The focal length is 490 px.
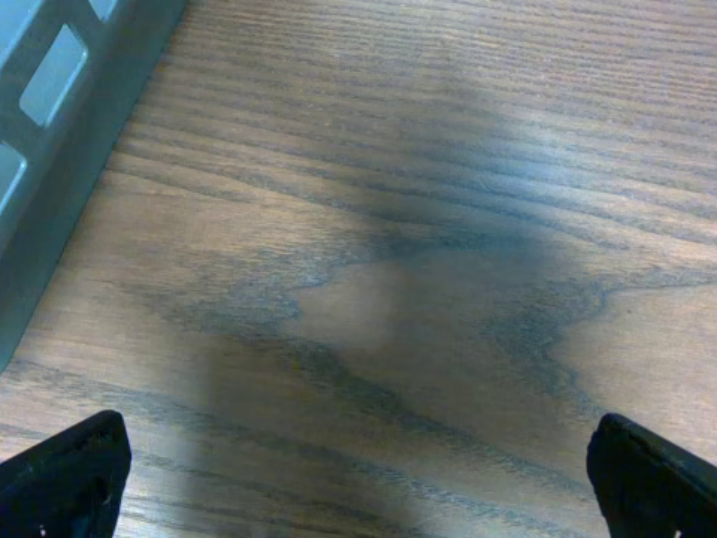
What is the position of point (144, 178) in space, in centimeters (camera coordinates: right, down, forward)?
(-7.5, -3.2, 16.9)

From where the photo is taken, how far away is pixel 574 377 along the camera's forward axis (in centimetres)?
15.2

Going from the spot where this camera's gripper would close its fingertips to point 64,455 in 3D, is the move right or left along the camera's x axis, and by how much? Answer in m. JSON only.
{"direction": "left", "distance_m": 0.047}

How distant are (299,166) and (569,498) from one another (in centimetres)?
13.6

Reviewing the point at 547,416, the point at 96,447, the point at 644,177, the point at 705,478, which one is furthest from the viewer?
the point at 644,177

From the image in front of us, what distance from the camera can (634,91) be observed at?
179 millimetres

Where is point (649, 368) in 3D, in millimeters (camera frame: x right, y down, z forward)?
(92, 31, 153)

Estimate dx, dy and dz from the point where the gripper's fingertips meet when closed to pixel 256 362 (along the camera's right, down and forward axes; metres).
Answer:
(-0.030, -0.004, 0.057)

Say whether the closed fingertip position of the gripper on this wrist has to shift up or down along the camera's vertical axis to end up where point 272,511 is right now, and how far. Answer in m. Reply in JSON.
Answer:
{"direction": "down", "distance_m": 0.037}

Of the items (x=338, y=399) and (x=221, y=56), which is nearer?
(x=338, y=399)

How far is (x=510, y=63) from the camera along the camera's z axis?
182mm

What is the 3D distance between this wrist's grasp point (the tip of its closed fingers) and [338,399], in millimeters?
55

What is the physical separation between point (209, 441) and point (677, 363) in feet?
0.485

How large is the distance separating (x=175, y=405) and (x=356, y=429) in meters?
0.056

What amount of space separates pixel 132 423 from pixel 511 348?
4.74 inches

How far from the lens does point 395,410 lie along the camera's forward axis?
14.9 cm

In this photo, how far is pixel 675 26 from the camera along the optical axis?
18.6 centimetres

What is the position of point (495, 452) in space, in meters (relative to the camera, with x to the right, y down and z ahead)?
(0.041, 0.055, 0.146)

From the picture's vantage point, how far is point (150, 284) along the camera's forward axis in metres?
0.159

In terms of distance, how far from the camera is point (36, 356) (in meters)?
0.153

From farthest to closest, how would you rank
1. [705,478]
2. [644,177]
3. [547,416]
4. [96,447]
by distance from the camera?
1. [644,177]
2. [547,416]
3. [96,447]
4. [705,478]

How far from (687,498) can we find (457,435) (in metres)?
0.083

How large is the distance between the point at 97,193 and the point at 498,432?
0.155m

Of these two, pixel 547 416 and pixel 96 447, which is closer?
pixel 96 447

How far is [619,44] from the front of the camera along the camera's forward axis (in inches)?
7.25

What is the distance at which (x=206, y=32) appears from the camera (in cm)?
18.6
